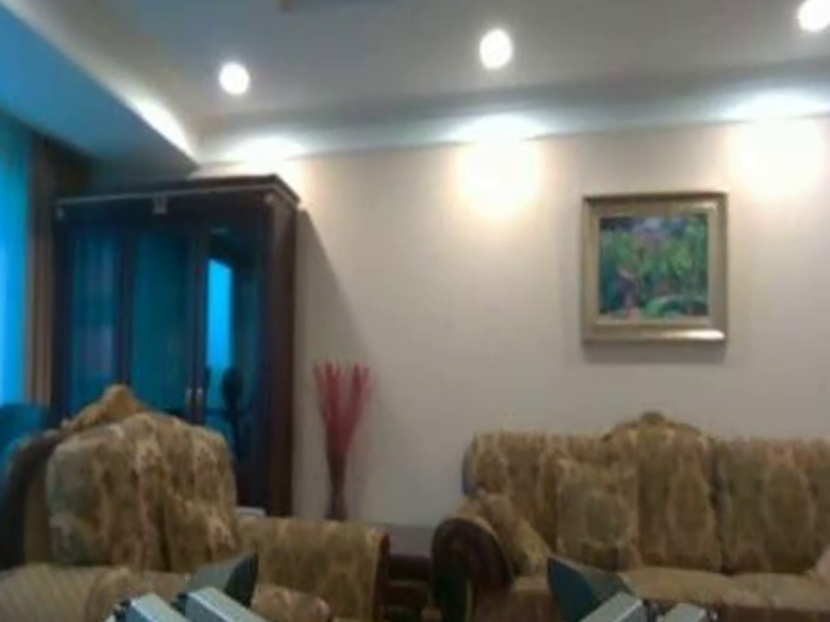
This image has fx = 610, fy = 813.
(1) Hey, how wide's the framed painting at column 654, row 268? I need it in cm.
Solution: ~80.3 cm
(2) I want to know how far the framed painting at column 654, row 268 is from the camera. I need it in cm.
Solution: ~354.5 cm
